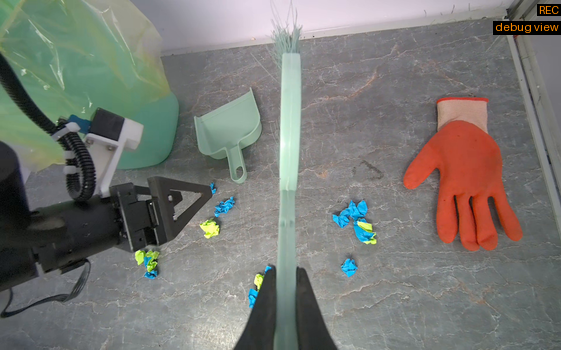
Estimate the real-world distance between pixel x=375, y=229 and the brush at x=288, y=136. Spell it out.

Twenty-eight centimetres.

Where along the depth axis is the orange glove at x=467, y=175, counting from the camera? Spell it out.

Twenty-eight centimetres.

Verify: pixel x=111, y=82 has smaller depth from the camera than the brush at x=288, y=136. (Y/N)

N.

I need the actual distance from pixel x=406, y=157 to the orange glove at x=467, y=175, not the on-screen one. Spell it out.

Eight centimetres.

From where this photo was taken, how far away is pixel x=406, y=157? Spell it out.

Thirty-three centimetres.

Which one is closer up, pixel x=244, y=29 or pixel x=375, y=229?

Pixel x=375, y=229.

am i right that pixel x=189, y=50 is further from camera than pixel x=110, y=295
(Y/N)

Y.

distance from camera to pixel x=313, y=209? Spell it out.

Thirty-four centimetres.

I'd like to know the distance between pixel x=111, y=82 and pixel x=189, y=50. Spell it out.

Thirty-one centimetres.

